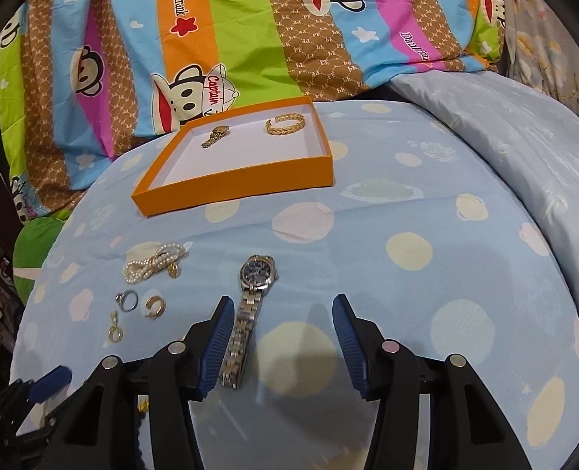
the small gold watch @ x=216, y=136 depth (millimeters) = 325
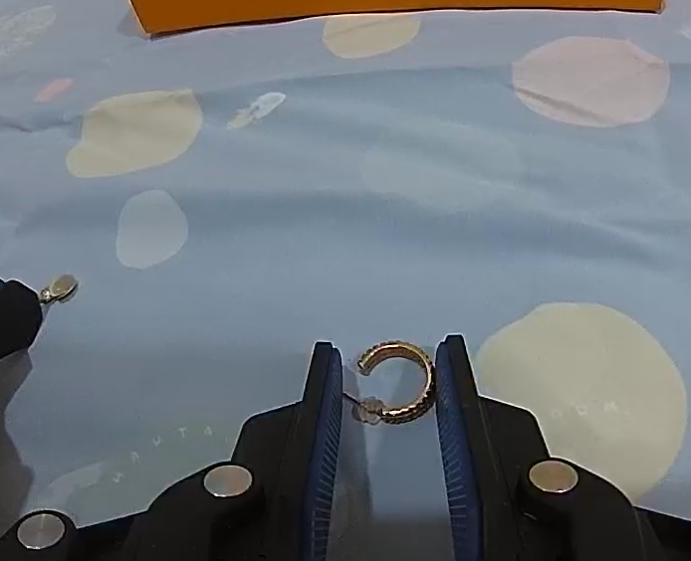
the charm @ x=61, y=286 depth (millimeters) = 167
